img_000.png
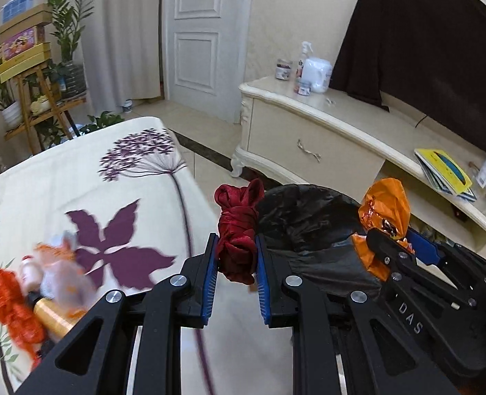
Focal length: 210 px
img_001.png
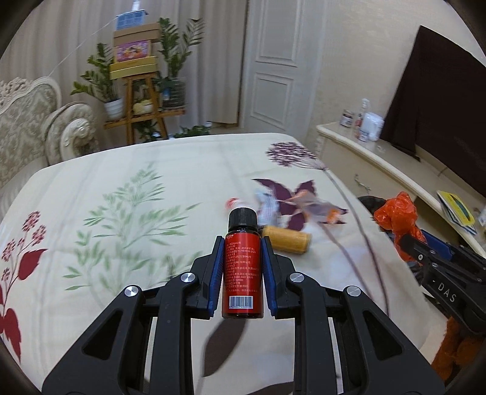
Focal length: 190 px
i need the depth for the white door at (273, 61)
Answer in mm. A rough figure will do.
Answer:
1497 mm
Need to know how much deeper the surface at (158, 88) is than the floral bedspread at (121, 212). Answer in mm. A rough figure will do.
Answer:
734 mm
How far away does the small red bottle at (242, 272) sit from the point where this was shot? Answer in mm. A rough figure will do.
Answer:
97 mm
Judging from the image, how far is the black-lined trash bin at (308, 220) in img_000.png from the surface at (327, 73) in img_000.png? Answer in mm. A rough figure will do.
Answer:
777 mm
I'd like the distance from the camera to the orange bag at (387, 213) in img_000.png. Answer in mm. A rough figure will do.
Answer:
144 mm
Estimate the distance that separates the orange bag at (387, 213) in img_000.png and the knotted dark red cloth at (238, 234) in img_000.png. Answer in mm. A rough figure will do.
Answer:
123 mm
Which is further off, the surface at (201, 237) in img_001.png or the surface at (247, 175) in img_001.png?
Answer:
the surface at (247, 175) in img_001.png
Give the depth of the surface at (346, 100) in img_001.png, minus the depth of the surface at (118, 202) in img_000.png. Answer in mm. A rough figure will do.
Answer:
993 mm
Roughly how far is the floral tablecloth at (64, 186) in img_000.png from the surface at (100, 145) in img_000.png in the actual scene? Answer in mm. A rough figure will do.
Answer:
93 mm
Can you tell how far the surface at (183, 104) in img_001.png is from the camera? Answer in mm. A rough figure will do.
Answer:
1126 mm
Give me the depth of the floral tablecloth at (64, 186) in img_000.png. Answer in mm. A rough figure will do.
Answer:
210 mm
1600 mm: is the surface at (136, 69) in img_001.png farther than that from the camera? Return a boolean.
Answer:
false
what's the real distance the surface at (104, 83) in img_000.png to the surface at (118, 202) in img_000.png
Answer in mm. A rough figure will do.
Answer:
1826 mm
